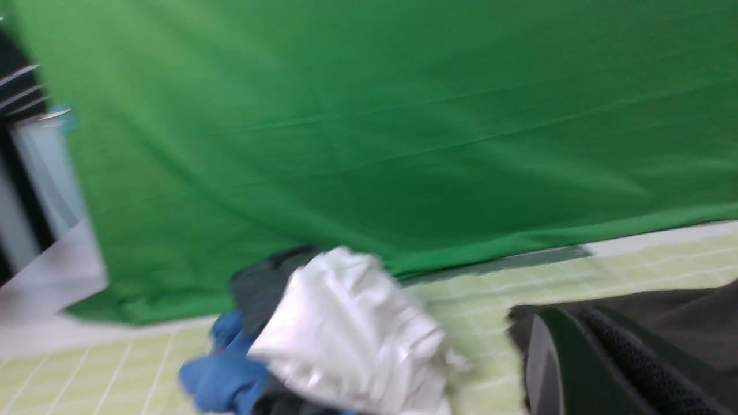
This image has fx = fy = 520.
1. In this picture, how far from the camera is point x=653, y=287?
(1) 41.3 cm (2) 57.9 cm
(2) 57.9 cm
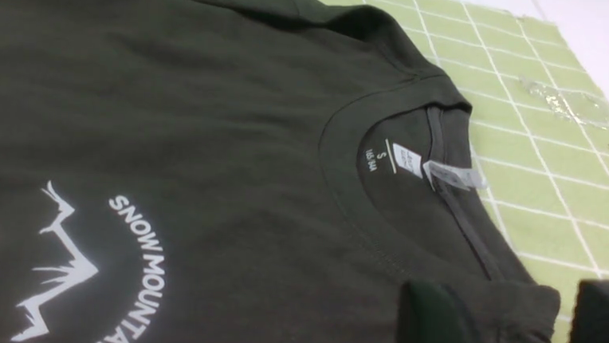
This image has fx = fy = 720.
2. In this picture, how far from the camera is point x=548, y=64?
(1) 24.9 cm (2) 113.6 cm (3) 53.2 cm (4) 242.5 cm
(3) 53.2 cm
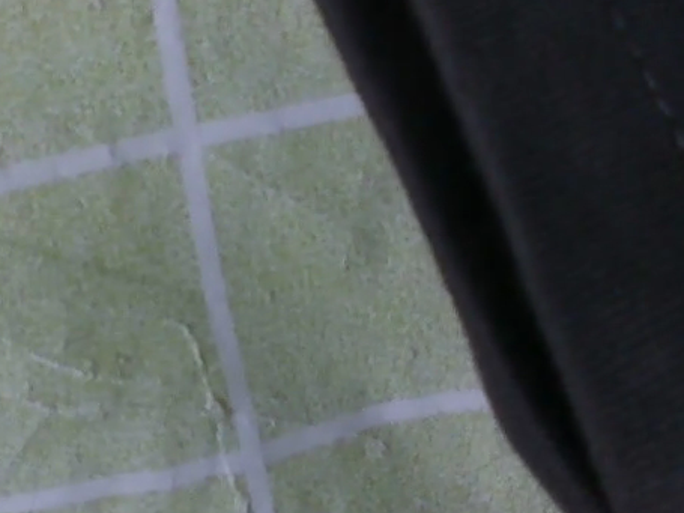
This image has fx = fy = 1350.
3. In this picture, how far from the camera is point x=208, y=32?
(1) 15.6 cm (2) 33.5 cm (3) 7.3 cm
(1) 15.6 cm
